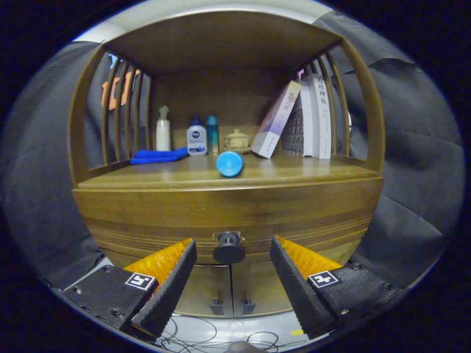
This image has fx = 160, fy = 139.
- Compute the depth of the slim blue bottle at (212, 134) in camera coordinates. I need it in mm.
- Roughly 472 mm from the viewpoint.
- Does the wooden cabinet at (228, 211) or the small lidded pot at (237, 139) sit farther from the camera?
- That would be the small lidded pot.
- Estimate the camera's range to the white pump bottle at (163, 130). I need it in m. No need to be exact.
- I'd estimate 0.43 m.
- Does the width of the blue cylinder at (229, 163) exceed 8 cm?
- no
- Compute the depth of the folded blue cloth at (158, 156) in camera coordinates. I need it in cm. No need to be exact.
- Depth: 36 cm.
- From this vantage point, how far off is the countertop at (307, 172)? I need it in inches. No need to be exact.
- Estimated at 8 in.
